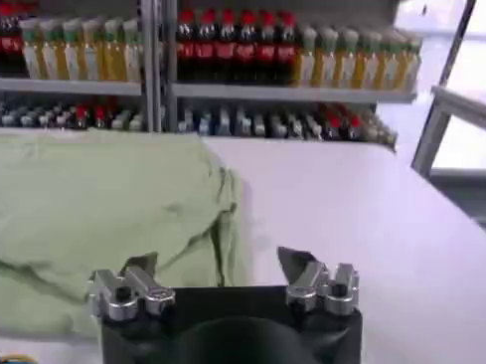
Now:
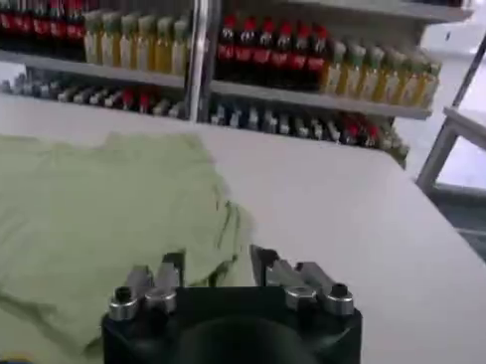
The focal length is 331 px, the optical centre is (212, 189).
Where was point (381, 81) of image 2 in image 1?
[359, 65]
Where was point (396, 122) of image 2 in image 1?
[379, 109]
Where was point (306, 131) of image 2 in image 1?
[284, 129]
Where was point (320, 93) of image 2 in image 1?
[294, 86]
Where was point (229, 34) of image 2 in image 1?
[186, 30]
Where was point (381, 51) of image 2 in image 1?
[355, 32]
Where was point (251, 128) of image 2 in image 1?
[224, 133]
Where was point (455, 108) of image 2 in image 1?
[443, 87]
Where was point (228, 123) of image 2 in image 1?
[197, 129]
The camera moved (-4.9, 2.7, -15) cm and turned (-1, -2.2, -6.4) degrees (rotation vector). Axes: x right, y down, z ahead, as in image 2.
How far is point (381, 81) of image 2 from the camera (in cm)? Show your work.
Match in image 1: (359, 65)
Lens distortion: small
Without the rotation = (359, 65) rotated by (1, 2.2, 6.4) degrees = (389, 74)
Parallax in x = 389 - 381 = 8 px, too small to triangulate
Depth by eye ≈ 127.7 cm
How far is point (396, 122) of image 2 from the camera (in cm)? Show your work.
Match in image 1: (379, 109)
Lens distortion: small
Without the rotation = (379, 109) rotated by (1, 2.2, 6.4) degrees = (404, 121)
Parallax in x = 404 - 396 = 8 px, too small to triangulate
Depth by eye ≈ 172.4 cm
